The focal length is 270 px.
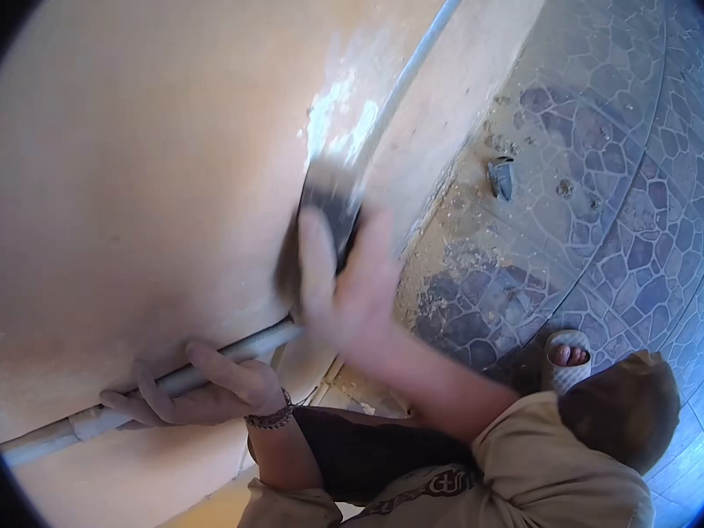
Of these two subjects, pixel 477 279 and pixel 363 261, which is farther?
pixel 477 279

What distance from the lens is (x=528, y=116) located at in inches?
13.67

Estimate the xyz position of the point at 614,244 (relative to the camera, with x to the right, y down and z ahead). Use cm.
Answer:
(46.0, -3.3, 30.3)

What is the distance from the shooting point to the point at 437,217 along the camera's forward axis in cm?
47.8

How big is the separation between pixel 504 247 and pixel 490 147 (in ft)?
0.593

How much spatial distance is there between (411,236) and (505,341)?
279 mm

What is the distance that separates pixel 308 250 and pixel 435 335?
430mm

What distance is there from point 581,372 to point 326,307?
1.611 ft

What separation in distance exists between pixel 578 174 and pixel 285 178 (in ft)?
1.529

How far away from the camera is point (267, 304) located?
9.60 inches

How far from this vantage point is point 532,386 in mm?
431

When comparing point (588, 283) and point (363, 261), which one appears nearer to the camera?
point (363, 261)

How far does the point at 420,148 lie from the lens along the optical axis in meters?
0.295

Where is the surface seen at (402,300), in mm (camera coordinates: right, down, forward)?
(103, 77, 549)

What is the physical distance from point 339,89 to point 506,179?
36.9 cm

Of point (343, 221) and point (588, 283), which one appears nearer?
point (343, 221)

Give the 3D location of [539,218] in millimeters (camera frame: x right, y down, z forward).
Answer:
(320, -78, 377)

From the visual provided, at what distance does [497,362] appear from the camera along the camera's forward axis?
18.19 inches

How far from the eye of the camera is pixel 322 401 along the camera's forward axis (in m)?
0.731

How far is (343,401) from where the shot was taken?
0.705m

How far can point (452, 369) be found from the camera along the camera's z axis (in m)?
0.240
